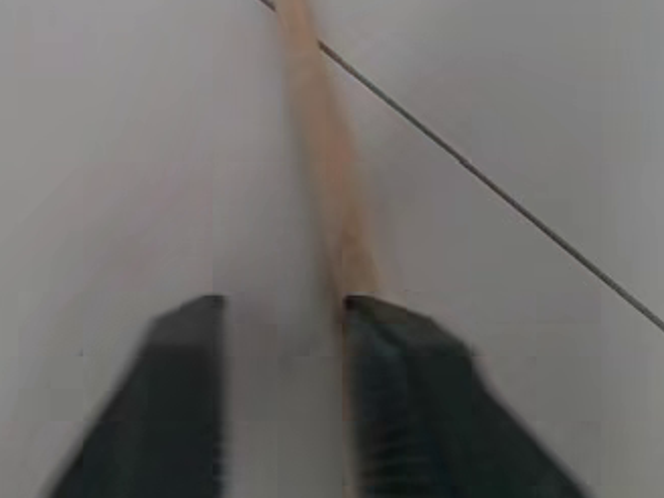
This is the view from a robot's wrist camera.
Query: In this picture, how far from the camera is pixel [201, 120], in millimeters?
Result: roughly 120 mm
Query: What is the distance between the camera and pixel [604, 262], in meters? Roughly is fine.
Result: roughly 0.12 m
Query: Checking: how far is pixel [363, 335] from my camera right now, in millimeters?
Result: roughly 89 mm
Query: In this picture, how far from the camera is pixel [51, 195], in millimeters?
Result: roughly 112 mm
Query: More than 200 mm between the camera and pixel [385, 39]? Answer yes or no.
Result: no
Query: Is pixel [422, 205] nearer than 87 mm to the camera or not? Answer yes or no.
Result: no
